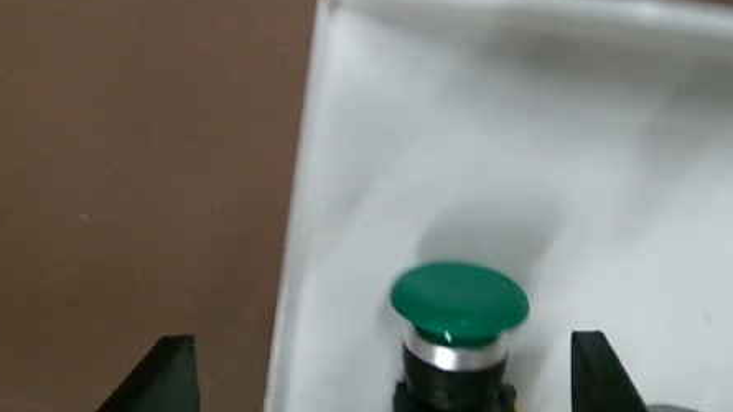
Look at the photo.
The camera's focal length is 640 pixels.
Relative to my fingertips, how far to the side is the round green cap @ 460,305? 0.023 metres to the right.
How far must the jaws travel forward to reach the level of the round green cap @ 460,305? 0.058 metres.
